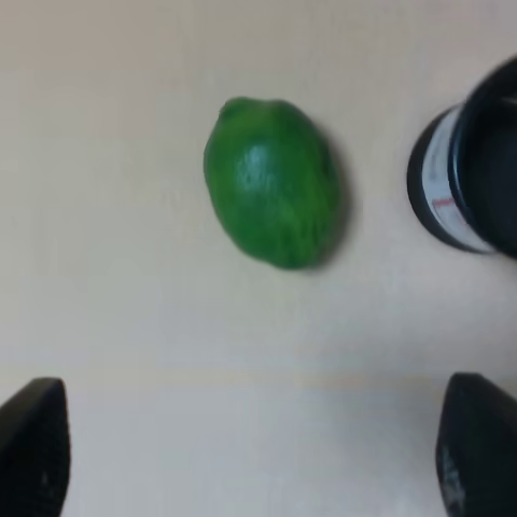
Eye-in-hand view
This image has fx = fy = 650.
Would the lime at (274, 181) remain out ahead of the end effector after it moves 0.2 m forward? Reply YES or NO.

NO

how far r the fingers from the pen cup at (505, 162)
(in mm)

Measured from the fingertips, the pen cup at (505, 162) is 168 mm away.

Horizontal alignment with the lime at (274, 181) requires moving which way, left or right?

The lateral correction needed for the lime at (274, 181) is to the right.

